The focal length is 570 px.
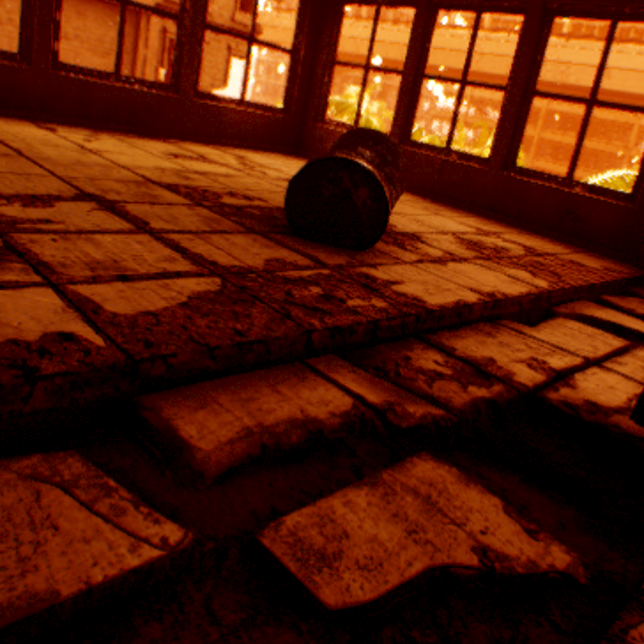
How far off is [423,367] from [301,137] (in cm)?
603

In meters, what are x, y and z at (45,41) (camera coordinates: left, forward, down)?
(2.42, 5.27, -2.53)

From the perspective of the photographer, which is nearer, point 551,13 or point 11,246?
point 11,246

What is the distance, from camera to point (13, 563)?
1013mm

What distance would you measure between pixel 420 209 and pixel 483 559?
407 centimetres

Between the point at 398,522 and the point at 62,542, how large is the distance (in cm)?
61

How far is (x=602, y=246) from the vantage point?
446 centimetres

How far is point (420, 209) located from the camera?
16.0 feet

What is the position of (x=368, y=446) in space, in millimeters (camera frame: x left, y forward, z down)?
(-136, 1540, 325)

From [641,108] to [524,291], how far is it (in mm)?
2666

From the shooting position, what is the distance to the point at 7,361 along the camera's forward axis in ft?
4.56

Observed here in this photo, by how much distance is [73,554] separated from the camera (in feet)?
3.42

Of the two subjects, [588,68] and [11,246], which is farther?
[588,68]

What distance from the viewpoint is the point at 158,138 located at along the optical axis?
5985mm

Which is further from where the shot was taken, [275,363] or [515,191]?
[515,191]

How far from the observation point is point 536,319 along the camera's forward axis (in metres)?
2.94

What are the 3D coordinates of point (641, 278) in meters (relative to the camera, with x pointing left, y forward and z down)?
(-2.40, 3.92, -0.33)

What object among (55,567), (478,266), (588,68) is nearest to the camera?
(55,567)

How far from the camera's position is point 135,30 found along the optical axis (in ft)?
60.1

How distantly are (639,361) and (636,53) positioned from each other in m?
42.7

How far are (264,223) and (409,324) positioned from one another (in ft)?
4.29

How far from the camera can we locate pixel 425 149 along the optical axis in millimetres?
5939

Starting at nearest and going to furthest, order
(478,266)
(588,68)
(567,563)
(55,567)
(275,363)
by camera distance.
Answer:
(55,567) → (567,563) → (275,363) → (478,266) → (588,68)
